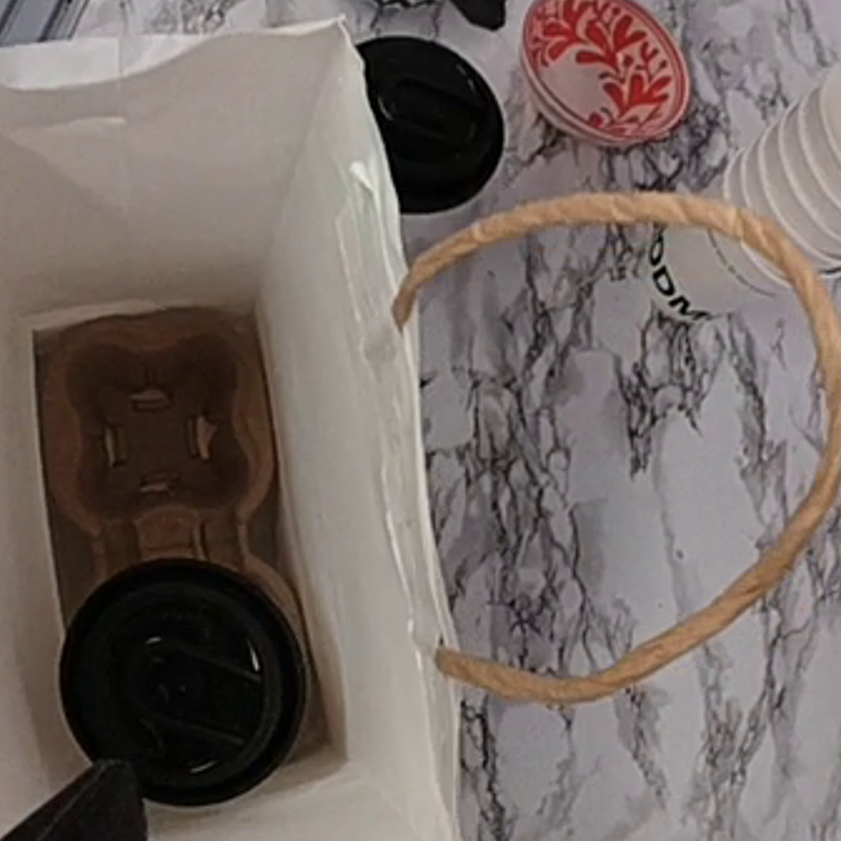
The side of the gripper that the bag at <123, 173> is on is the left.
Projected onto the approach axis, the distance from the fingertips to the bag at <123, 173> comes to 17.1 centimetres.
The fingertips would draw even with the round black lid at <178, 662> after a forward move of 14.6 centimetres.
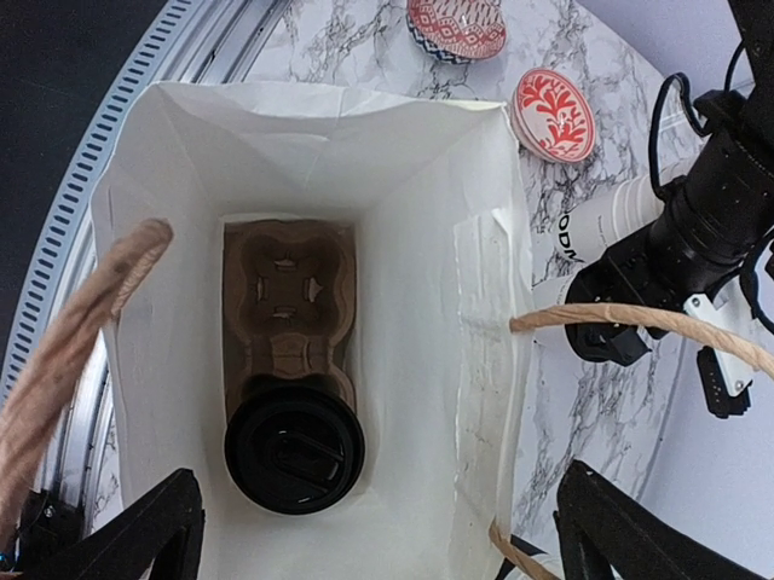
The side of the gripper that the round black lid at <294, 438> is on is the left.
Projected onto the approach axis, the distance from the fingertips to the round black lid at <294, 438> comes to 11.7 centimetres.
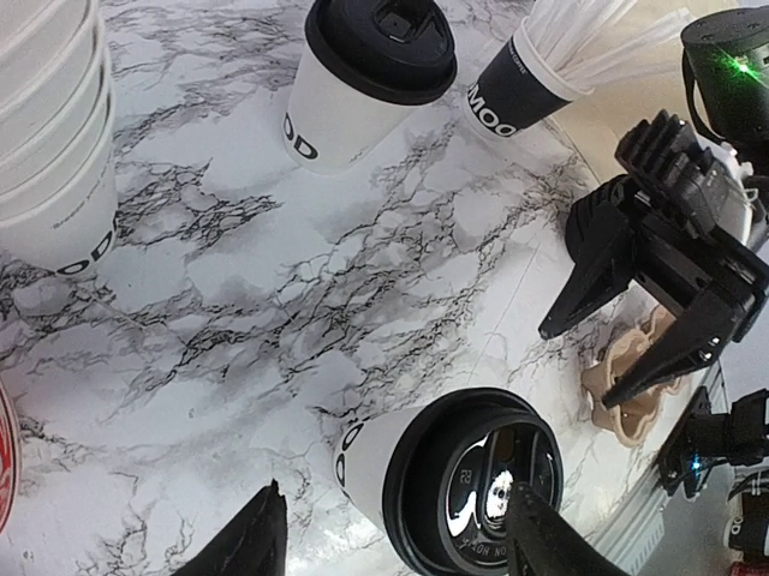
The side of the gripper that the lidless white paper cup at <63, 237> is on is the left.
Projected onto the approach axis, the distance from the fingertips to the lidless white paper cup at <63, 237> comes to 6.7 centimetres.
